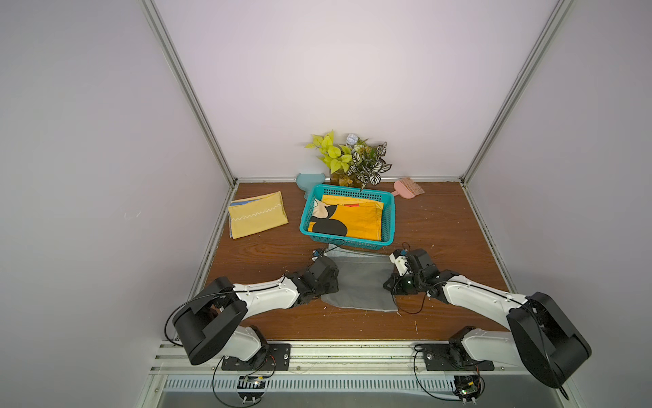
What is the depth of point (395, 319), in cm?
82.2
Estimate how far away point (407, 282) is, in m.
0.762
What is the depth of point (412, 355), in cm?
77.0
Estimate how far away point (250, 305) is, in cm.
47.7
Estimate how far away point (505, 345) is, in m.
0.515
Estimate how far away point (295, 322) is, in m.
0.821
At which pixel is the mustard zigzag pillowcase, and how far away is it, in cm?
(265, 211), 110.0 cm
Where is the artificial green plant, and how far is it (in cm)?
(356, 163), 94.3 cm
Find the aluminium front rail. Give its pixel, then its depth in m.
(402, 356), 0.764 m
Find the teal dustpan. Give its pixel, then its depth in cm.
(306, 182), 122.2 cm
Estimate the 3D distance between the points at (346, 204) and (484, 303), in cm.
65.6
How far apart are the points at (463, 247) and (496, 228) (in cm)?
23.6
